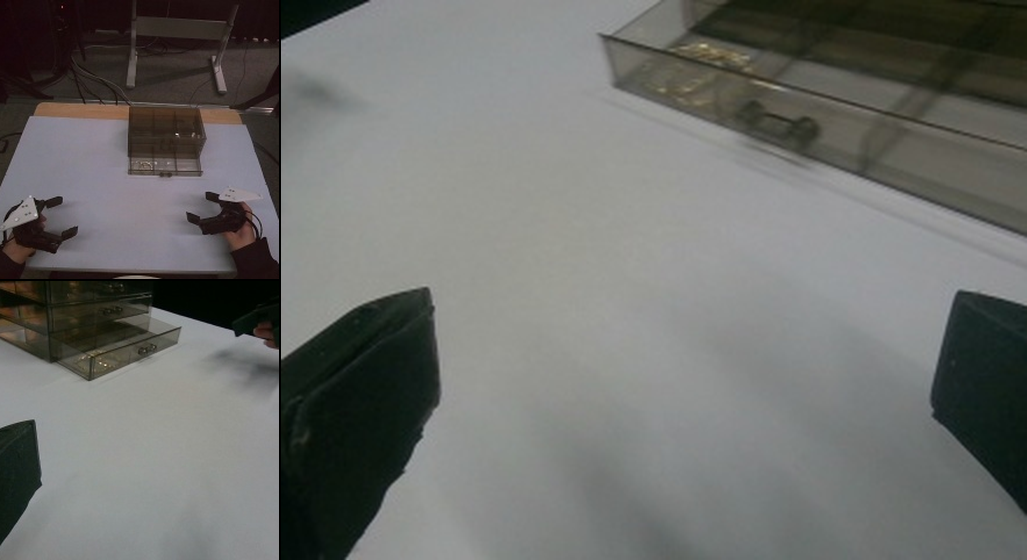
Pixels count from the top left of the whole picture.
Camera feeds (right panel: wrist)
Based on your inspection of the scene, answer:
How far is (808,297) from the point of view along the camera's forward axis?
0.171 metres

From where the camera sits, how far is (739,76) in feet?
0.691

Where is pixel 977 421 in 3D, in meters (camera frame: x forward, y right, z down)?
(0.080, 0.050, 0.022)

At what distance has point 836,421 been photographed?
0.142 m

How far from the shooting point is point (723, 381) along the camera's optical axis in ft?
0.511

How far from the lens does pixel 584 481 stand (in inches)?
5.60

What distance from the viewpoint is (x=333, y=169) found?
0.282m

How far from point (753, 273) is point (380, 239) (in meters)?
0.172

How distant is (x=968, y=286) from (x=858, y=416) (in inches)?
2.35

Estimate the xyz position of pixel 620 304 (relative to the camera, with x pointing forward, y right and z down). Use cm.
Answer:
(18.2, -1.2, 0.9)

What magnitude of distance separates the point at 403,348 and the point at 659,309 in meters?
0.113

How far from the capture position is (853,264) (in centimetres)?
17.7

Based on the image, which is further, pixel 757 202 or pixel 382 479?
pixel 757 202

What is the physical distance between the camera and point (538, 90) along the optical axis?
0.988 feet

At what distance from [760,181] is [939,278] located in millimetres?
78

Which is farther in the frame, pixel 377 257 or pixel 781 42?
pixel 781 42

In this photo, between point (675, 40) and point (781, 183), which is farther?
point (675, 40)
